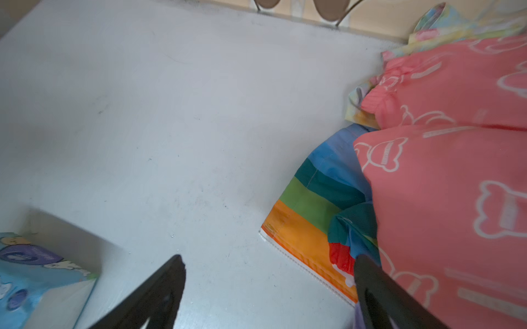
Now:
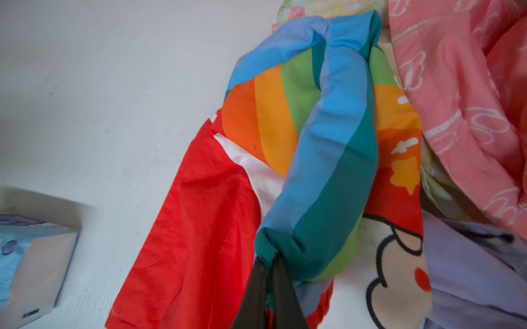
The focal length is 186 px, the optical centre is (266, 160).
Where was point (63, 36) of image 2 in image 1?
[125, 58]
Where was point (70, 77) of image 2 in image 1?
[123, 98]
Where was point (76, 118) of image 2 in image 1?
[121, 141]
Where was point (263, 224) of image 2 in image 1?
moved
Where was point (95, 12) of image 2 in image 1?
[159, 39]
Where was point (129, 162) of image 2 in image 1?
[169, 199]
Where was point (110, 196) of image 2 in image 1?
[141, 237]
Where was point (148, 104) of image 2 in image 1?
[198, 136]
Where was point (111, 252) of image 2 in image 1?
hidden
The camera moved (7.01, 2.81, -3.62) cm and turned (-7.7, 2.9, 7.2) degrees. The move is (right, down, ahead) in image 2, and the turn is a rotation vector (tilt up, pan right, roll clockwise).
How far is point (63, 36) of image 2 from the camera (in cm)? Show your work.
Match in image 1: (125, 58)
Lens distortion: small, but non-square pixels can throw off triangulation
Depth ~ 31.6 cm
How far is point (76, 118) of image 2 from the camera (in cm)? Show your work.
Match in image 1: (121, 141)
Lens distortion: small
Without the rotation = (121, 141) rotated by (7.7, -2.9, -7.2) degrees = (100, 134)
Disparity in x = 100 - 76 = 24 px
Pixels from centre = 100 - 266 = -166 px
Depth = (focal length * move right - pixels from centre * move ahead) / disparity = (186 * 7.01 - (-166) * (-3.62)) / 24 = (1303.86 - 600.92) / 24 = 702.94 / 24 = 29.3 cm
